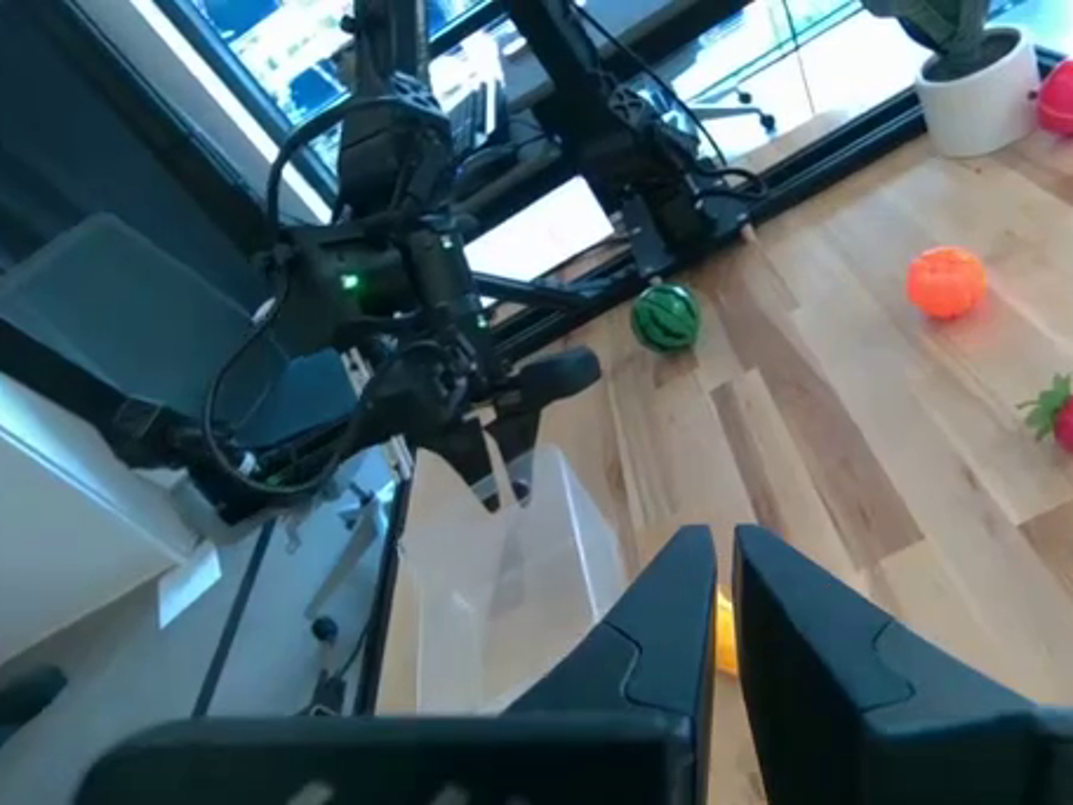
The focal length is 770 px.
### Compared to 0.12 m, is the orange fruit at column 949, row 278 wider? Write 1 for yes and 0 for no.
0

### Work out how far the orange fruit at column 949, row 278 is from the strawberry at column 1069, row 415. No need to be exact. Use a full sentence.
The actual distance between the orange fruit at column 949, row 278 and the strawberry at column 1069, row 415 is close to 0.15 m.

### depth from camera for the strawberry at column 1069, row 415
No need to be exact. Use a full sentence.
Looking through the camera, the strawberry at column 1069, row 415 is about 0.42 m away.

